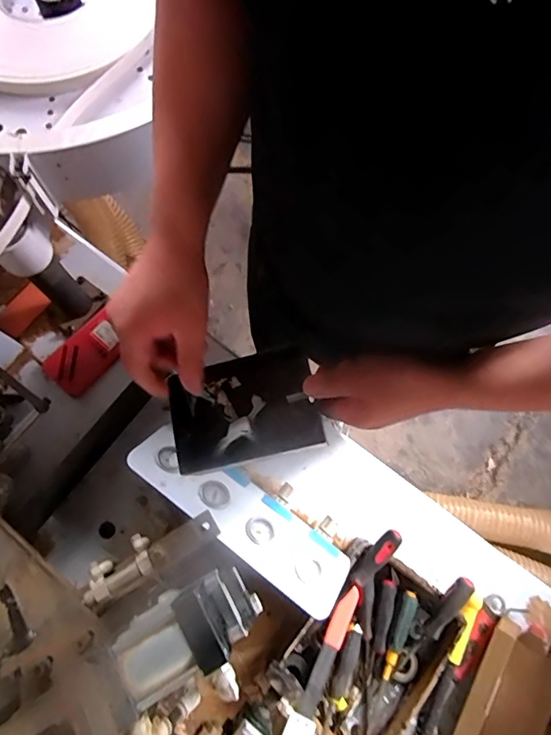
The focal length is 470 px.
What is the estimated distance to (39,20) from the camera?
753 mm

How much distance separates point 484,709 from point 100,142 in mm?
1021

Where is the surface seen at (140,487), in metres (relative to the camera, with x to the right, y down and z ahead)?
(-0.252, 0.224, 0.869)

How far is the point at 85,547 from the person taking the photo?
32.74 inches

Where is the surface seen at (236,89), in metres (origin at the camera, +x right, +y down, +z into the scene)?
(-0.032, -0.230, 0.384)

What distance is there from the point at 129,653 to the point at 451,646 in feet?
1.75

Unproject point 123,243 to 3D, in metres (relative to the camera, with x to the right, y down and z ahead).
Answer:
(-0.475, -0.388, 1.454)

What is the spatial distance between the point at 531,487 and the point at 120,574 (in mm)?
1329

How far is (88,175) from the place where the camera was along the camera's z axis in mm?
663

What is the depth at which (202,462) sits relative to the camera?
1.583 ft

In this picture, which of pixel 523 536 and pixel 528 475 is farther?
pixel 528 475

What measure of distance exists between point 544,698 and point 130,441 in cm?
79.7

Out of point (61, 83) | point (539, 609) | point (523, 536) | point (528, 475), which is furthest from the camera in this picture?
point (528, 475)

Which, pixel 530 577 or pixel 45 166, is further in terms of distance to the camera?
pixel 530 577

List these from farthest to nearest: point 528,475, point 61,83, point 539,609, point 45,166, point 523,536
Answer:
point 528,475, point 523,536, point 539,609, point 61,83, point 45,166

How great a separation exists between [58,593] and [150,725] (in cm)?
17.0

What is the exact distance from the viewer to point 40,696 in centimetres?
48.4

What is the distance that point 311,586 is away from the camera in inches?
26.94

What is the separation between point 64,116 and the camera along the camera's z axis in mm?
683

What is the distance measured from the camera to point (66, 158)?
632mm

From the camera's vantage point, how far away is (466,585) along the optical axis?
727 millimetres

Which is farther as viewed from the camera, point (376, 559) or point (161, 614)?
point (376, 559)

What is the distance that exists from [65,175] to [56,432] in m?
0.46
